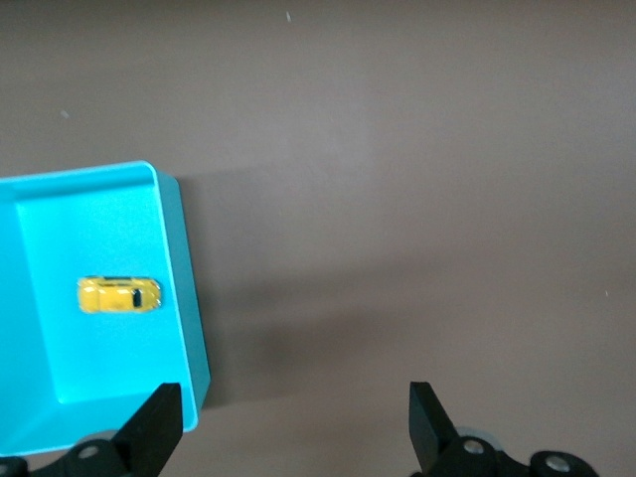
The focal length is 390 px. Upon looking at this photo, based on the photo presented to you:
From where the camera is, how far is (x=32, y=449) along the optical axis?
444mm

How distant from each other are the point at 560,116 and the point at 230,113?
17.70 inches

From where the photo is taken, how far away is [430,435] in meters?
0.119

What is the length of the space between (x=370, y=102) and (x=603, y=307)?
0.453 meters

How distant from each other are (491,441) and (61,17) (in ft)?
2.738

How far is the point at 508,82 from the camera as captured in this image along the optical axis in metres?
0.515

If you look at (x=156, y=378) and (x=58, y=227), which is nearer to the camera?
(x=58, y=227)

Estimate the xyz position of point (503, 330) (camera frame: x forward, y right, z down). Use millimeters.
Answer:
(560, 266, 128)

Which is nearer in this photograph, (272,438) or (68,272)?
(68,272)

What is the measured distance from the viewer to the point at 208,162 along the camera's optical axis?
1.684 ft

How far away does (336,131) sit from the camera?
515 mm

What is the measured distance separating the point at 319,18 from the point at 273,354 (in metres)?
0.458

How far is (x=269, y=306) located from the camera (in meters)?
0.542

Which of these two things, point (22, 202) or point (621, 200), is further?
point (621, 200)

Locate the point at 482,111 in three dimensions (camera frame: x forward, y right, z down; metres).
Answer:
(0.519, 0.219, -0.178)

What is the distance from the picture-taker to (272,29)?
0.495 meters

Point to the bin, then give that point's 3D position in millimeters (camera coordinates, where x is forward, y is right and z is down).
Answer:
(189,297), at (499, -171, 71)

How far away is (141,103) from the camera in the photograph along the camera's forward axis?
0.500m
